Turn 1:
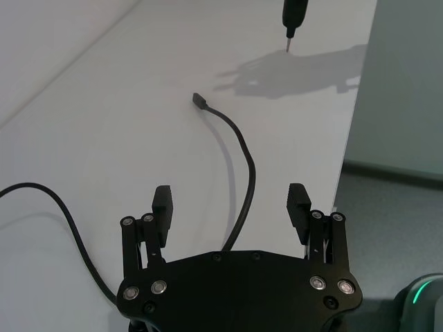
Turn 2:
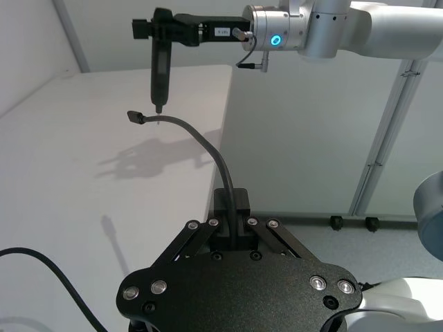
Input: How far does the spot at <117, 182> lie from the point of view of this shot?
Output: About 425 millimeters
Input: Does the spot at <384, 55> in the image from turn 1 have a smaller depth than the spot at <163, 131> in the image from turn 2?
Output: No
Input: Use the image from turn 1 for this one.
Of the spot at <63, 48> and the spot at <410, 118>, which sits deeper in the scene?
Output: The spot at <410, 118>
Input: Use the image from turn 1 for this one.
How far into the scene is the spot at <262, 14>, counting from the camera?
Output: About 479 millimeters
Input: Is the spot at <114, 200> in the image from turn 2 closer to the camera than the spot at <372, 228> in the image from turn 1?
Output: Yes
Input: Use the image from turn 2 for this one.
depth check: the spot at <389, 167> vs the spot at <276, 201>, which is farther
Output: The spot at <276, 201>
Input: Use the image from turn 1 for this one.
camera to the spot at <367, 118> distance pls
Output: About 862 millimeters
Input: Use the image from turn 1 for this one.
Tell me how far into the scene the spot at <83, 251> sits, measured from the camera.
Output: About 275 millimeters
